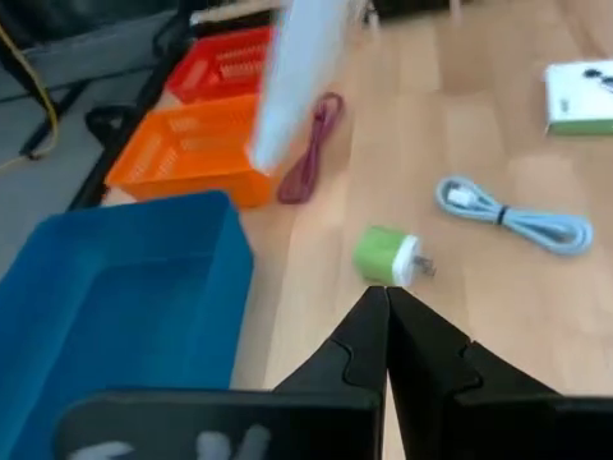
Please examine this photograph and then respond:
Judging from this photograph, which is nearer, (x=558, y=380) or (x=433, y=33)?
(x=558, y=380)

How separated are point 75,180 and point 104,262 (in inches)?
79.77

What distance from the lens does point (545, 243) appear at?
0.915ft

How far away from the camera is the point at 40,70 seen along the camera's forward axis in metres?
3.305

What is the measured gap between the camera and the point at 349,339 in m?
0.073

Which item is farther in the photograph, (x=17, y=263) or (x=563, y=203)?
(x=17, y=263)

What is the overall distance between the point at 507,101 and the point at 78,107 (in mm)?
2890

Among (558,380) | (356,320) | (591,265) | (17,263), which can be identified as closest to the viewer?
(356,320)

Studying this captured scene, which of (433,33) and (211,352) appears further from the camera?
(433,33)

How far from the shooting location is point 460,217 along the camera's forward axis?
1.057 feet

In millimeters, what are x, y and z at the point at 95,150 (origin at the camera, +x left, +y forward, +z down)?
(1136, 2304, -430)

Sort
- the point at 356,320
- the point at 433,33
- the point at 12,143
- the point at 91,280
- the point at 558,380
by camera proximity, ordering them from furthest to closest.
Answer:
the point at 12,143
the point at 433,33
the point at 91,280
the point at 558,380
the point at 356,320

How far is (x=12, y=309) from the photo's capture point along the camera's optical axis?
336 millimetres

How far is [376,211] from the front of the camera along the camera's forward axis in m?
0.353

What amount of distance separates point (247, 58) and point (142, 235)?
0.295 meters

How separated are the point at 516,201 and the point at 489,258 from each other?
59mm

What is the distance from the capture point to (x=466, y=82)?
42.5cm

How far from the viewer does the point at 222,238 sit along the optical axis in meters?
0.294

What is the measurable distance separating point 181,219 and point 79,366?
144 mm

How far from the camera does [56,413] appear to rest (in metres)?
0.322

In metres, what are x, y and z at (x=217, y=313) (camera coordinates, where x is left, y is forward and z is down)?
(0.059, 0.280, 0.056)

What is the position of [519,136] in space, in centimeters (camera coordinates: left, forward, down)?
(-19.0, 35.7, -8.4)

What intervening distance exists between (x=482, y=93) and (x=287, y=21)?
1.063 feet
